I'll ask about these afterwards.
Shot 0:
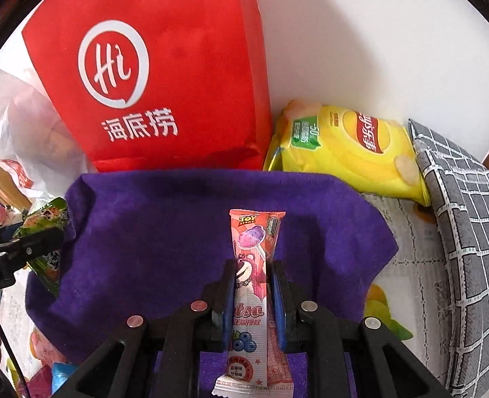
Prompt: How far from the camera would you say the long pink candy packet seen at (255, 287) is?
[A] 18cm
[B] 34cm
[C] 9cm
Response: [C]

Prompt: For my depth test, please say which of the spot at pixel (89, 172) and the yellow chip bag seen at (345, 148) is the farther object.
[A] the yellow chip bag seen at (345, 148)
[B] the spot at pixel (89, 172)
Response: [B]

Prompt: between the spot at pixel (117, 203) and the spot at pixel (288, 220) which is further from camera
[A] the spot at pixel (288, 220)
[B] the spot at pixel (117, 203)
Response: [B]

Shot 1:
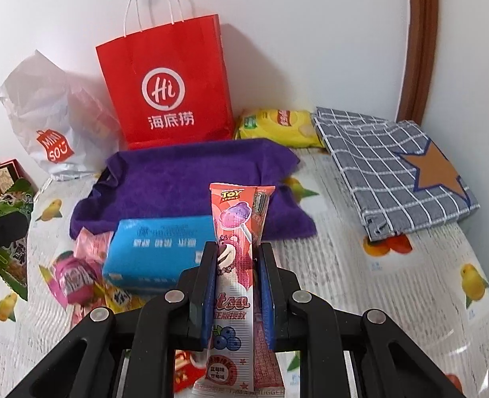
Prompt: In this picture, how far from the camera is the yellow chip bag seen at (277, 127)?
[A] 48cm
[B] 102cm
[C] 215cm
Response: [A]

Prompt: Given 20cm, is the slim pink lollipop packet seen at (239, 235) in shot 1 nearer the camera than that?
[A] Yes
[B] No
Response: [A]

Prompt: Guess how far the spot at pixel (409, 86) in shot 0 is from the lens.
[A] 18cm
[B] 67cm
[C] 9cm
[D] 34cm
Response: [A]

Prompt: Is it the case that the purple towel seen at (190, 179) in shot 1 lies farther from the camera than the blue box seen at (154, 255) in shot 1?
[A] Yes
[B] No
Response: [A]

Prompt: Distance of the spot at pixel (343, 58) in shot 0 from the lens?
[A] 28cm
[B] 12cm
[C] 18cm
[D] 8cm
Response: [C]

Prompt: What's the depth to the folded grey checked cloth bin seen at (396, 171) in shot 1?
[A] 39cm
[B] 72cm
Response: [A]

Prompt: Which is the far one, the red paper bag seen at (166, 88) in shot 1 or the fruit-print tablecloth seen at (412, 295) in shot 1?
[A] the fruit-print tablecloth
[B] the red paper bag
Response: [B]

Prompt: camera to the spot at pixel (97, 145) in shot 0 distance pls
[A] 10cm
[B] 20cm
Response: [B]

